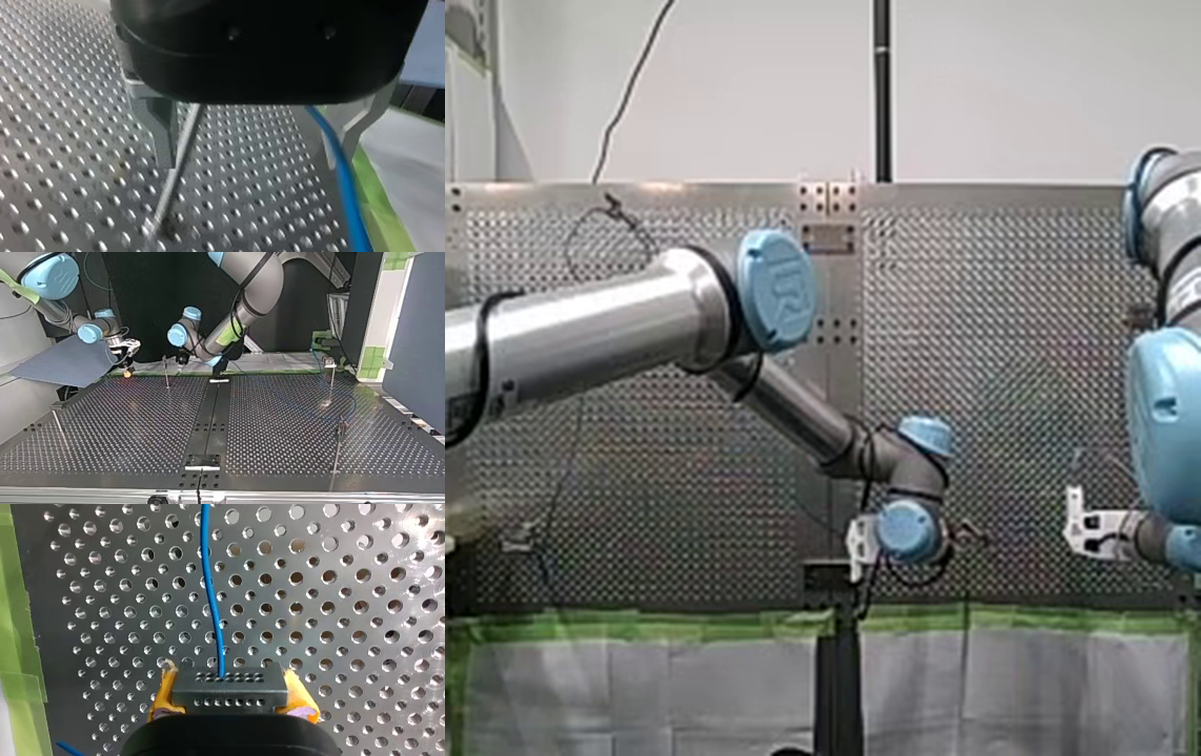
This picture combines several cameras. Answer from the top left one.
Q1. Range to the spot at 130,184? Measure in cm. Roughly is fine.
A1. about 28cm

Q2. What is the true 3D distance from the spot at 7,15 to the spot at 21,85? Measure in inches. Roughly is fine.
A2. about 7in

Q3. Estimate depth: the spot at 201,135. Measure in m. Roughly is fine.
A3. about 0.38m

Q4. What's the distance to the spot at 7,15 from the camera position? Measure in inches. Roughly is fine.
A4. about 19in

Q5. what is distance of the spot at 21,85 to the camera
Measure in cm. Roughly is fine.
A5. about 35cm

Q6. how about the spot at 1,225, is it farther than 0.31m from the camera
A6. nope

